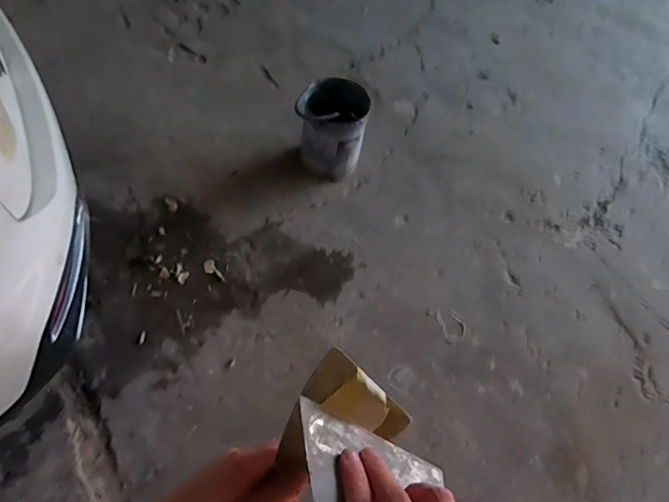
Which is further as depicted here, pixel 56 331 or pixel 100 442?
pixel 100 442

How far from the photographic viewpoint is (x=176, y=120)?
87.94 inches

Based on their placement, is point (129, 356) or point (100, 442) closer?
point (100, 442)

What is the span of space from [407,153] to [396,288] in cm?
68.7

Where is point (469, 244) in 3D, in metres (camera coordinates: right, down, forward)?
(0.563, -0.027, 1.849)

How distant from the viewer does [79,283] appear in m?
1.122

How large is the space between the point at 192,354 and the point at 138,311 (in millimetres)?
275

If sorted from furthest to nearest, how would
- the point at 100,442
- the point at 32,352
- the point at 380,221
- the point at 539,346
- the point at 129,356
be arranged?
the point at 380,221, the point at 539,346, the point at 129,356, the point at 100,442, the point at 32,352

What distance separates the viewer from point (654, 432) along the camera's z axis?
1.557 m

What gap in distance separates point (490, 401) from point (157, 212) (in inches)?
58.72

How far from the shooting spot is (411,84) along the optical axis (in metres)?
2.416

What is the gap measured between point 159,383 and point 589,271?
176.8 centimetres

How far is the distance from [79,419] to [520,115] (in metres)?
2.393

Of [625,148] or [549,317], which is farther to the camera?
[625,148]

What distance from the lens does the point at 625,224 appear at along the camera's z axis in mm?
2033

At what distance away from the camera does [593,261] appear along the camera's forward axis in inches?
75.79

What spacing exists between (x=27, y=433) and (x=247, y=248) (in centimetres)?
93.5

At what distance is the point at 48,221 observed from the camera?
39.45 inches

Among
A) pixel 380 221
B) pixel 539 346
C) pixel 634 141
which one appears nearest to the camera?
pixel 539 346

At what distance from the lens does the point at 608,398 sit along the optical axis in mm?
1599

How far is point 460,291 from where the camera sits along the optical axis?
176.2 centimetres

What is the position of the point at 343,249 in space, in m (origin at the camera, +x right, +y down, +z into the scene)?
(0.036, -0.005, 1.810)

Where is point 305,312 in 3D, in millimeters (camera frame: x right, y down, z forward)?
(-112, 238, 1710)
